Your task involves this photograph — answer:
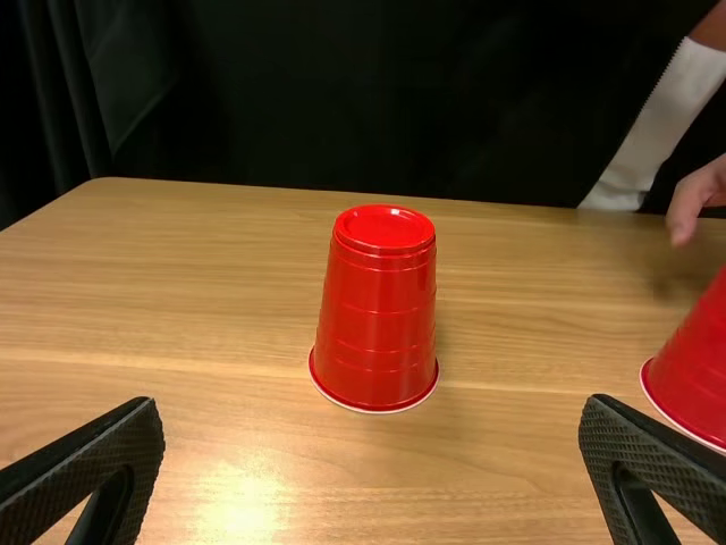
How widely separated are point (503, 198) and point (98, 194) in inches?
21.95

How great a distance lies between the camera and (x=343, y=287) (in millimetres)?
263

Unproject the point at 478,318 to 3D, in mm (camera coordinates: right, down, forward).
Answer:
(96, 41, 383)

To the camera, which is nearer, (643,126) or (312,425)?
(312,425)

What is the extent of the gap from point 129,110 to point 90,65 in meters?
0.075

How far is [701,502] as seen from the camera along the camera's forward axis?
0.186 ft

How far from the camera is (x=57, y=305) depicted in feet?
1.187

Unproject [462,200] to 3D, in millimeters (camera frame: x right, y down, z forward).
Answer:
(131, -96, 610)

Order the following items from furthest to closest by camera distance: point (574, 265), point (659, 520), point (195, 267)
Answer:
point (574, 265) → point (195, 267) → point (659, 520)

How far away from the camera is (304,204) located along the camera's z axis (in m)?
0.569

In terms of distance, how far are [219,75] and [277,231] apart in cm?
26.5

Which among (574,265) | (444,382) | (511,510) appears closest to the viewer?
(511,510)

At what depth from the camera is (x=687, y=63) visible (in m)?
0.549

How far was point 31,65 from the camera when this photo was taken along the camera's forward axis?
606 millimetres

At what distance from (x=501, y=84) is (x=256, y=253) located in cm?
39.8

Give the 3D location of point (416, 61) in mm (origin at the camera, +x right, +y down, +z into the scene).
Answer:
(66, -277, 587)

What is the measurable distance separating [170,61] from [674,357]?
656 mm

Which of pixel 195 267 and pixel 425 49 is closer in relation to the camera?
pixel 195 267

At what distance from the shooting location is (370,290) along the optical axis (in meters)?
0.256

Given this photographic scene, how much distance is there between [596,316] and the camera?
0.396 meters

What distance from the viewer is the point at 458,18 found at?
0.557 meters

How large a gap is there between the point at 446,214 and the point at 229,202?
0.276 m

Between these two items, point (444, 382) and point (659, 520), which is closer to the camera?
point (659, 520)
